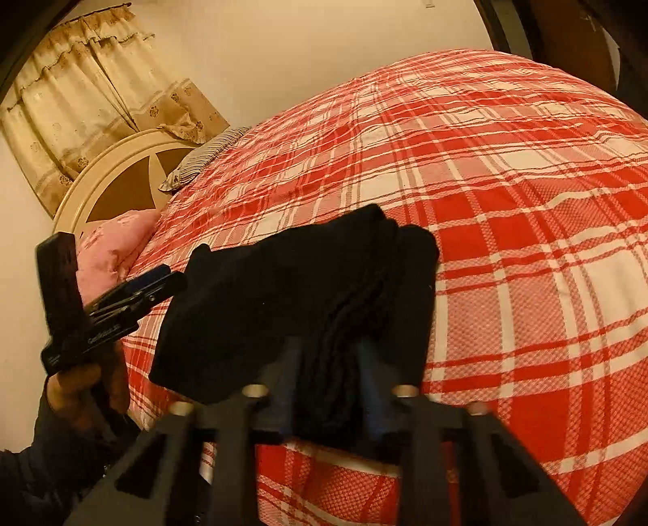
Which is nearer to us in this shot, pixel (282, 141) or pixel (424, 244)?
Pixel (424, 244) is closest.
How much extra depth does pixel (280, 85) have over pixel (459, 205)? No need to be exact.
1.51 metres farther.
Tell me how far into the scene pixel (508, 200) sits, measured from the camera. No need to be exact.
Close to 0.15 metres.
